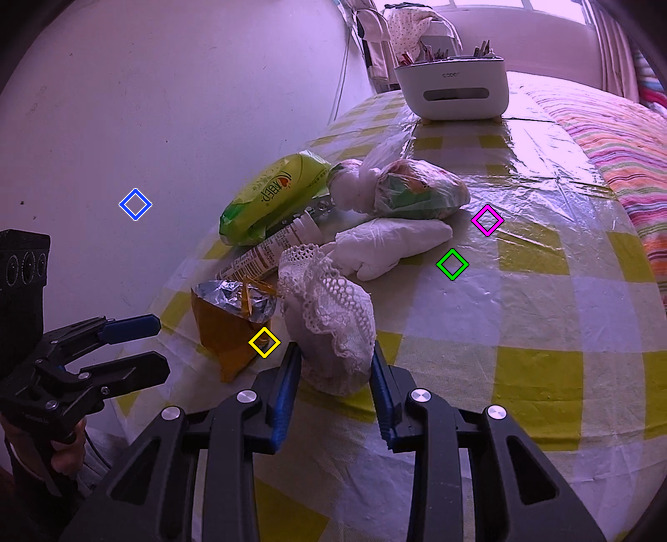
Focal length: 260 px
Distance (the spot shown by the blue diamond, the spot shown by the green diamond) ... 23 inches
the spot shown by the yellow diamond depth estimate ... 7 inches
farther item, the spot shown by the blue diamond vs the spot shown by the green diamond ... the spot shown by the blue diamond
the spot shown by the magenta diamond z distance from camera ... 7 inches
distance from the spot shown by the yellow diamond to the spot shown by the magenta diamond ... 8 inches
